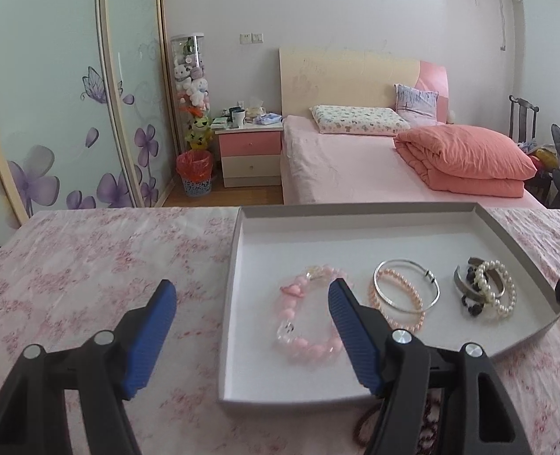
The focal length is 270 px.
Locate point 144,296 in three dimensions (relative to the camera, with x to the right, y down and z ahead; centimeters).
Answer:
(-12.3, 6.6, 22.1)

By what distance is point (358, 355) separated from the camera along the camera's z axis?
0.266 ft

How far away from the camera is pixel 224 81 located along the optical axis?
1825mm

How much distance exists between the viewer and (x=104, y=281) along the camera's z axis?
232 millimetres

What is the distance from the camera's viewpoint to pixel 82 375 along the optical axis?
4.9cm

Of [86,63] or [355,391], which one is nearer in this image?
[355,391]

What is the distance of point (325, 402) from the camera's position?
0.402 feet

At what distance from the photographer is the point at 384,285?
0.235 metres

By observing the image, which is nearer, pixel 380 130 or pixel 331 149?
pixel 331 149

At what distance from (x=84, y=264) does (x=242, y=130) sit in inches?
64.08

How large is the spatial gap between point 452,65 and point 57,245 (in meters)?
2.801

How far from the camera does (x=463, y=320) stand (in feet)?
0.630

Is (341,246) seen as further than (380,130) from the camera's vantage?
No

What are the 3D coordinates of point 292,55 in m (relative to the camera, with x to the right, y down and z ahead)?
(0.121, -1.257, 1.688)

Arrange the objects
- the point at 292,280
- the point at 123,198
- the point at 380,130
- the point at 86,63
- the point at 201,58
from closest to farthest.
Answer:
the point at 292,280
the point at 86,63
the point at 123,198
the point at 380,130
the point at 201,58

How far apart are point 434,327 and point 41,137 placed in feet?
3.765

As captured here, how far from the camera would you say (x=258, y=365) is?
0.173 m

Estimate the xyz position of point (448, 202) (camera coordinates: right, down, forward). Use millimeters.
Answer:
(221, -29, 301)

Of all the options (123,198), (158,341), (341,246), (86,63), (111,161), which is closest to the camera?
(158,341)

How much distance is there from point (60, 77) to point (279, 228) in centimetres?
110.6

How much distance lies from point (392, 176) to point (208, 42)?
163.2 centimetres

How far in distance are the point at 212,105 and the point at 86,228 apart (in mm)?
1892

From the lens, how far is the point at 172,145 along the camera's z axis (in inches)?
77.50
